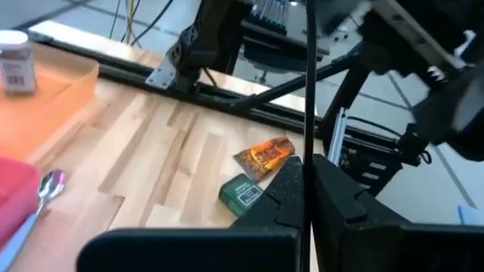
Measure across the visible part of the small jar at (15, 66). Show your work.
Actual span ≈ 11.1 cm
Endpoints: (8, 29), (21, 93)
Span in pixels = √((21 − 8)² + (93 − 29)²) = 65 px
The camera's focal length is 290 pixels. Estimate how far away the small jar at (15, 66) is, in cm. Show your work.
Depth = focal length × actual span ÷ span in pixels = 290 × 11.1 ÷ 65 = 49.5 cm
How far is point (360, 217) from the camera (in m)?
0.061
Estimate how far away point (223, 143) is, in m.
0.599
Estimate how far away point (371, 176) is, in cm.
78.3
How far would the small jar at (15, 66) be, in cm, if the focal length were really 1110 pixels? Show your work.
Depth = focal length × actual span ÷ span in pixels = 1110 × 11.1 ÷ 65 = 189.6 cm
